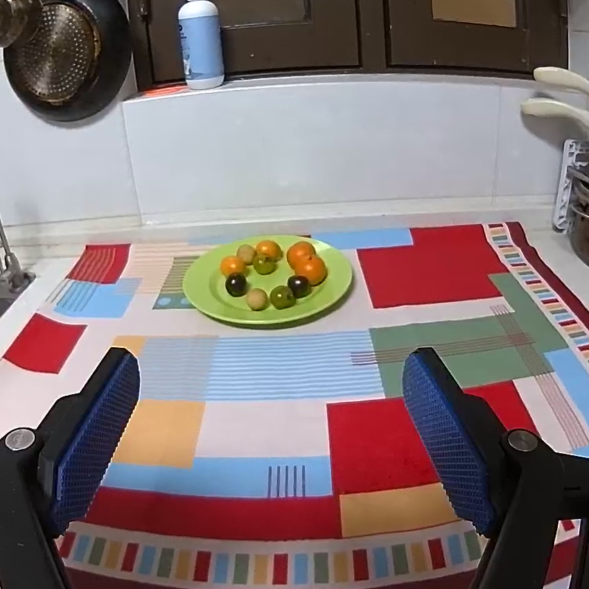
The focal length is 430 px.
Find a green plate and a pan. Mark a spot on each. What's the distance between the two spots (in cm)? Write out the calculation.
Green plate: at (204, 285), depth ≈ 54.7 cm
Pan: at (70, 70), depth ≈ 52.9 cm
Difference across the image ≈ 36.2 cm
Depth difference = 54.7 - 52.9 = 1.8 cm
Total distance = √(difference across the image² + depth difference²) = √(36.2² + 1.8²) = 36.2 cm
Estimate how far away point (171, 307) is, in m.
0.53
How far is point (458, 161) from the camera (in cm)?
61.4
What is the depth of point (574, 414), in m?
0.29
